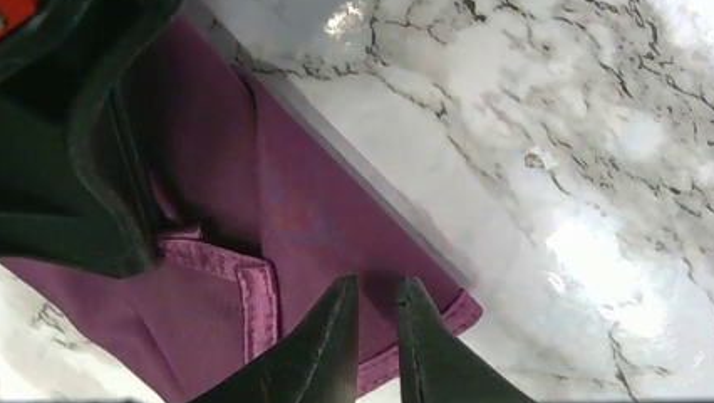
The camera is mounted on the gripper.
Measured against the claw, the cloth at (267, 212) lies left.
Depth-wise, along the approach, the cloth lies in front of the fingers by 21 mm.
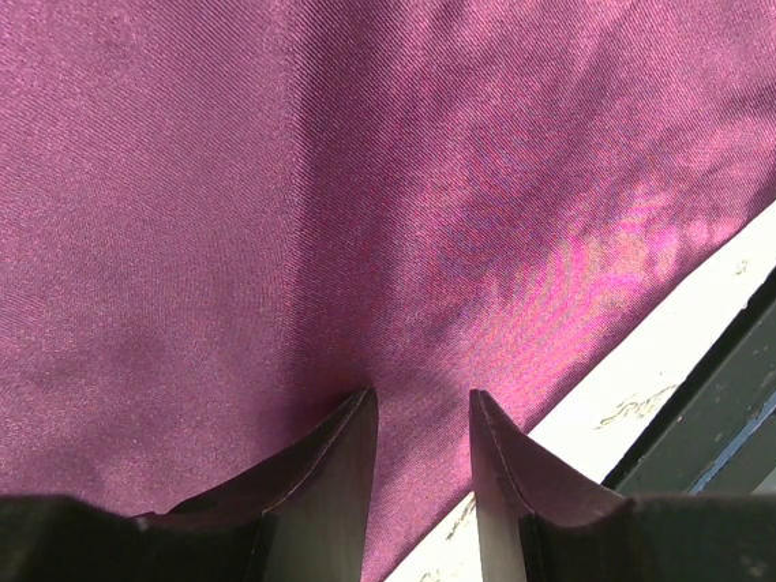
Measured against the claw, the cloth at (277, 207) lies left.
Depth-wise, along the approach, the cloth lies in front of the fingers by 8 mm.
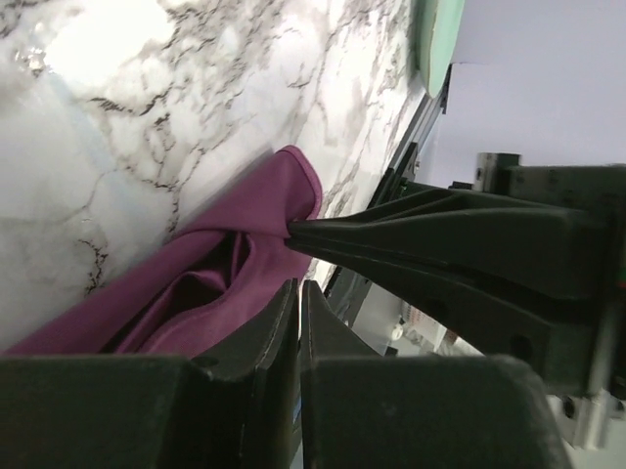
Measured against the claw, the cloth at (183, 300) lies left.
